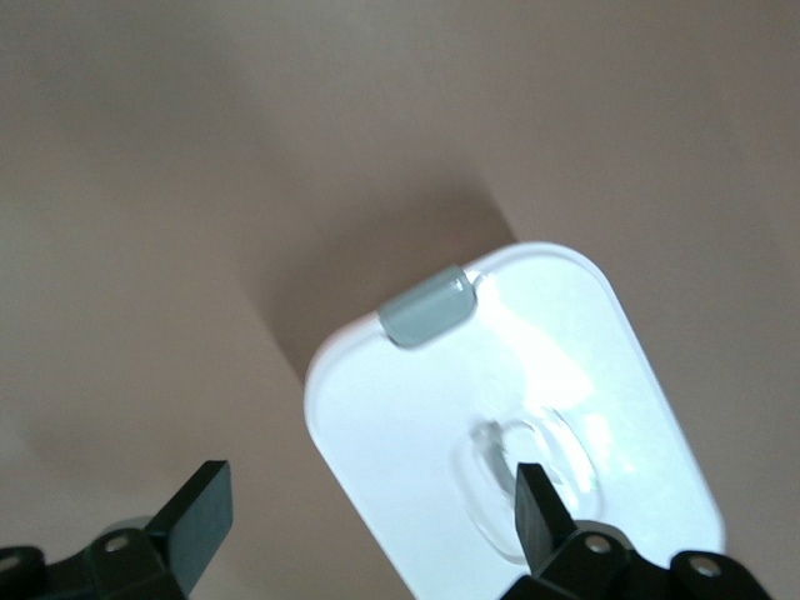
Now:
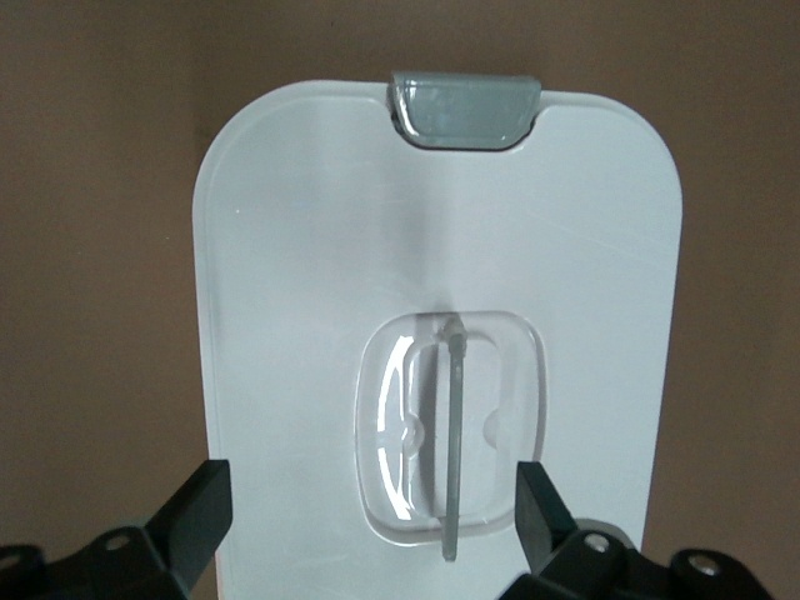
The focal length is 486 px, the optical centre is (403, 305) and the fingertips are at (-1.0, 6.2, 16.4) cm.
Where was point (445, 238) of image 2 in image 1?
[460, 384]
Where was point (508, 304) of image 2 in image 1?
[520, 399]
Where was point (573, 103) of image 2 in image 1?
[493, 266]
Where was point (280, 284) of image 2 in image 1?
[381, 458]
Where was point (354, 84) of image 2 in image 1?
[361, 329]
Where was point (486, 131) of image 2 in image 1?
[450, 315]
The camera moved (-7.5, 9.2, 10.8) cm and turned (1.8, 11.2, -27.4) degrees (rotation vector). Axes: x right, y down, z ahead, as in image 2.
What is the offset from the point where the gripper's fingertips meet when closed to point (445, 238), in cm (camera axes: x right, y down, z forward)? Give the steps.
Same point in image 1: (460, 384)
Lens distortion: small
Without the rotation = (460, 384) rotated by (-1.8, -11.2, 27.4) degrees = (321, 395)
Shift in y = 395 - 238 = 157 px
Pixels from centre = 395 - 305 = 90 px
Depth = (focal length · move down - pixels from centre · move ahead) / shift = (486 · 9.2 - 90 · 10.8) / 157 = (4471.2 - 972) / 157 = 3499.2 / 157 = 22.3 cm
Right of the camera = (x - centre x) · depth / focal length = (445 - 403) · 22.3 / 486 = 1.9 cm
Down from the camera = (y - centre y) · depth / focal length = (238 - 305) · 22.3 / 486 = -3.1 cm
Offset = (right, down, depth) - fingertips = (1.9, -3.1, 22.3) - (-1.0, 6.2, 16.4) = (2.9, -9.3, 5.9) cm
Would closing now pinch that exact spot? no
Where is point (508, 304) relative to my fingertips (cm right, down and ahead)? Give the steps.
Same point in image 1: (520, 399)
Lens distortion: small
Without the rotation = (520, 399) rotated by (-1.8, -11.2, 27.4) degrees = (368, 433)
Shift in x = 368 - 508 = -140 px
Pixels from centre = 368 - 403 = -35 px
Depth = (focal length · move right - pixels from centre · move ahead) / shift = (486 · (-7.5) - (-35) · 10.8) / (-140) = (-3645 - (-378)) / (-140) = -3267 / (-140) = 23.3 cm
Right of the camera = (x - centre x) · depth / focal length = (508 - 403) · 23.3 / 486 = 5.0 cm
Down from the camera = (y - centre y) · depth / focal length = (304 - 305) · 23.3 / 486 = 0.0 cm
Offset = (right, down, depth) - fingertips = (5.0, 0.0, 23.3) - (-1.0, 6.2, 16.4) = (6.0, -6.2, 6.9) cm
Would closing now pinch that exact spot? no
